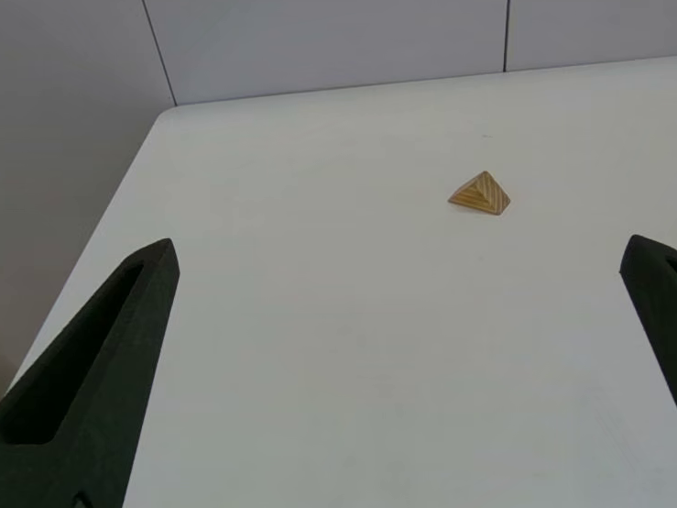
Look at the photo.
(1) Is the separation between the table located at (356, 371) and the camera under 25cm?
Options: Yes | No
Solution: No
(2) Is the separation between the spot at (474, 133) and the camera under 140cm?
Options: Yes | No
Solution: Yes
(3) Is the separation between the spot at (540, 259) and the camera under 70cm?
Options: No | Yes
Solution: Yes
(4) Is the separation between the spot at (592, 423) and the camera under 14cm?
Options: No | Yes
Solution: No
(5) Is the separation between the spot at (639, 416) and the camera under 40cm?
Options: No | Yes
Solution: Yes
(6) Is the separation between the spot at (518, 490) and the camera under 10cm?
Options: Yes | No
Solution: No
